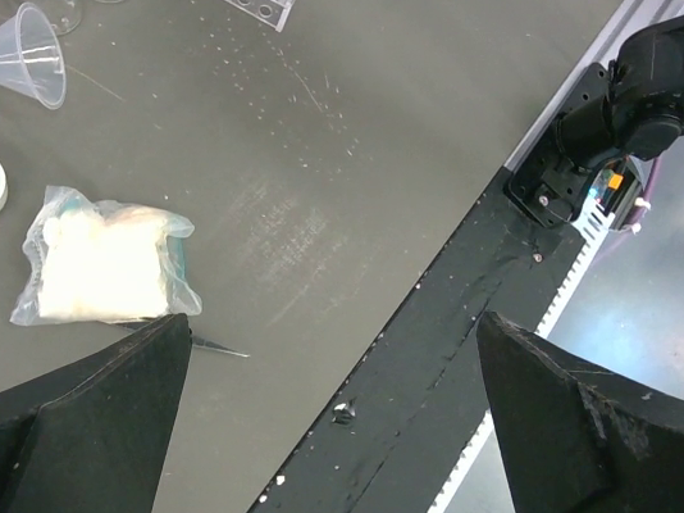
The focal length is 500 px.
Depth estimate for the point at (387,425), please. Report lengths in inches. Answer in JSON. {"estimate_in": 15.3}
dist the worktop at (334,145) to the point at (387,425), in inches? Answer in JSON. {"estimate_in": 9.0}
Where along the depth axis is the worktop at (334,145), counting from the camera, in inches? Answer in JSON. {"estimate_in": 16.4}
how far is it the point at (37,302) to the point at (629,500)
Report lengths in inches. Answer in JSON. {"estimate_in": 13.0}
